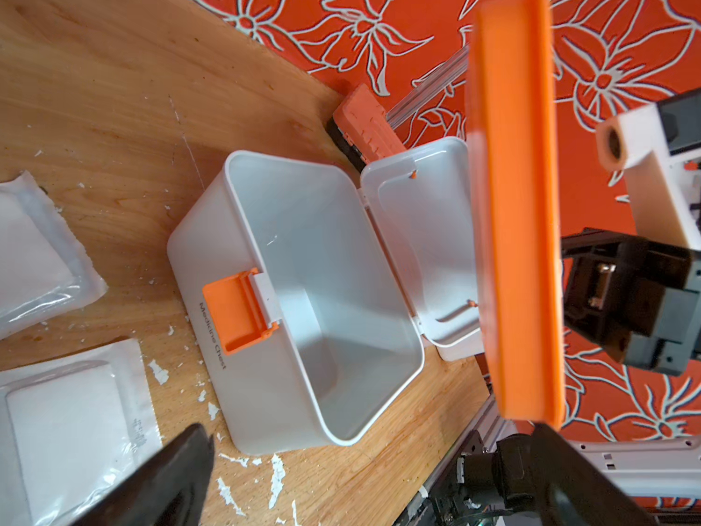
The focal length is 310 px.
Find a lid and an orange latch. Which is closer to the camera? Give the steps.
Lid: pixel (420, 237), depth ≈ 38.9 cm
Orange latch: pixel (243, 327), depth ≈ 20.8 cm
Depths: 20.8 < 38.9
Closer: orange latch
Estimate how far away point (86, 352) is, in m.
0.222
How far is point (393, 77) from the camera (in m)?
0.787
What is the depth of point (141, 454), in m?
0.224
